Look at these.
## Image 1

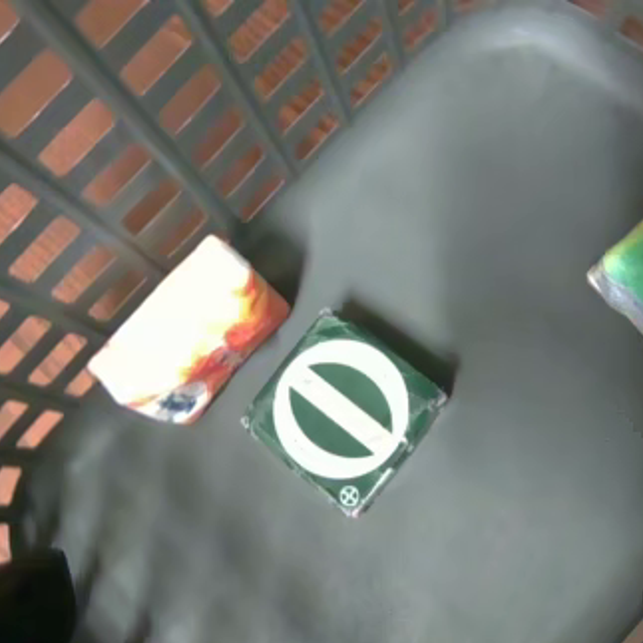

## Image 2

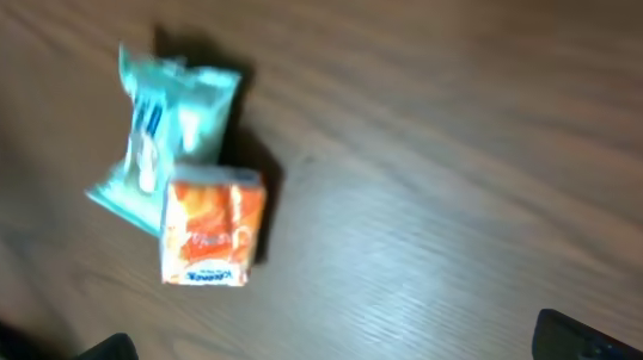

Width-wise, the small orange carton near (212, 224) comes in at 53 mm.
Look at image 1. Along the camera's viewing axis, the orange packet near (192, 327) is 251 mm out.
